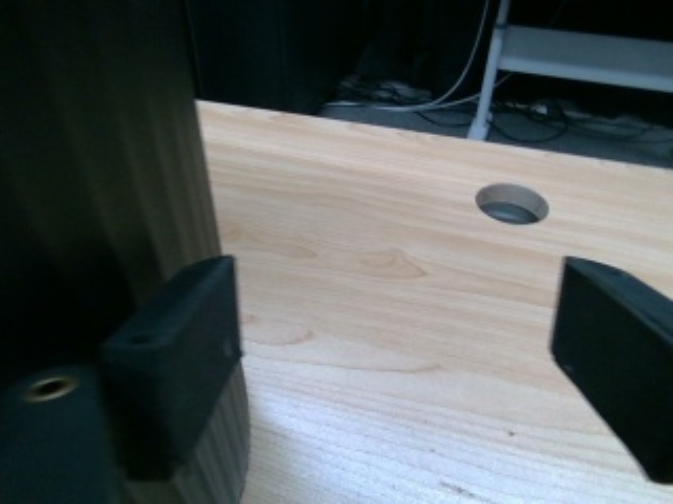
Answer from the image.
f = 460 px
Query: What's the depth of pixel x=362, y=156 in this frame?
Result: 14.5 inches.
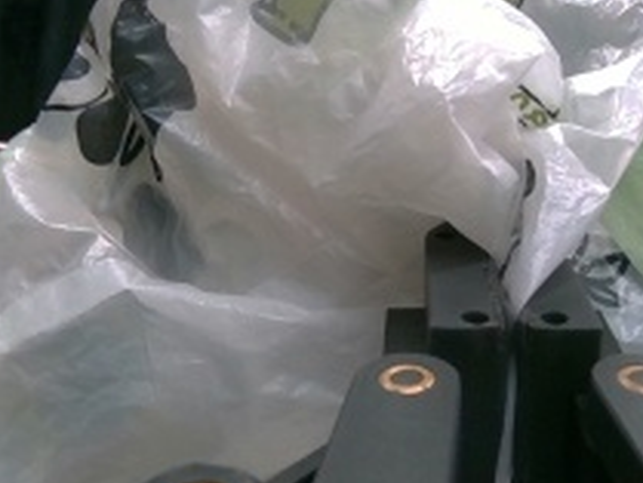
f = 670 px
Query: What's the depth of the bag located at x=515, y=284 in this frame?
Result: 3.5 inches.
